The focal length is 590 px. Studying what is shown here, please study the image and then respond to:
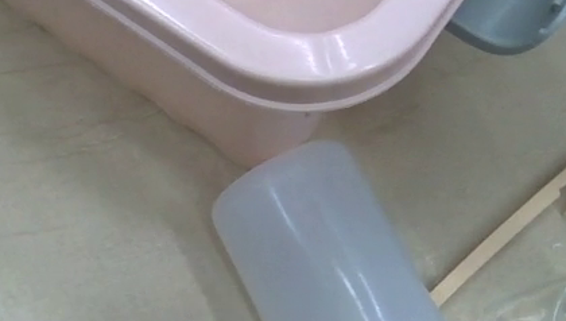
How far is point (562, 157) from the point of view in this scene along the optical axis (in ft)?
0.906

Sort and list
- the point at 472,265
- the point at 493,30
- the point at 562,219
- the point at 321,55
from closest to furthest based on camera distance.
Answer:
1. the point at 321,55
2. the point at 493,30
3. the point at 472,265
4. the point at 562,219

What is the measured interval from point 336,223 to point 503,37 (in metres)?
0.080

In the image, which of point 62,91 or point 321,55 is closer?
point 321,55

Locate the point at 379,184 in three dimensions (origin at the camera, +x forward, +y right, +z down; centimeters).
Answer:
(26.3, 4.2, 1.1)

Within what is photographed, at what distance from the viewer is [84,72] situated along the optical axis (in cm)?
26.8

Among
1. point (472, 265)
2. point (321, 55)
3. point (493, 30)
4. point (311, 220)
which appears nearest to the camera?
point (321, 55)

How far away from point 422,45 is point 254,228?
0.105 meters

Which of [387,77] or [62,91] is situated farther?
[62,91]

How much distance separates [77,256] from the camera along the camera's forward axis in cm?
24.1

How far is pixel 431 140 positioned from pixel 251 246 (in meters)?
0.107

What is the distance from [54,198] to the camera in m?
0.248

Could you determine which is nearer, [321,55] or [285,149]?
[321,55]

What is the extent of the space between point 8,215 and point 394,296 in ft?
0.540

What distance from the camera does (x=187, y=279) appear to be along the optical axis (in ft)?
0.797

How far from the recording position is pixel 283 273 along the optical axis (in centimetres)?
20.4

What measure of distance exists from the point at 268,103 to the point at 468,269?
0.155 metres

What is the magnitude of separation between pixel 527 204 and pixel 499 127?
0.134 ft

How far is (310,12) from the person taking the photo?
28.8cm

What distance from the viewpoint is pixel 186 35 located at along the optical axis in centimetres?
11.9

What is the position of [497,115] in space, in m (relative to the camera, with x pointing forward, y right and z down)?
(0.280, 0.098, -0.020)

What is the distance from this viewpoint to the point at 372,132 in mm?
272

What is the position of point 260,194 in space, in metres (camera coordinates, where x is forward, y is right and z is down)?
(0.210, -0.008, 0.013)
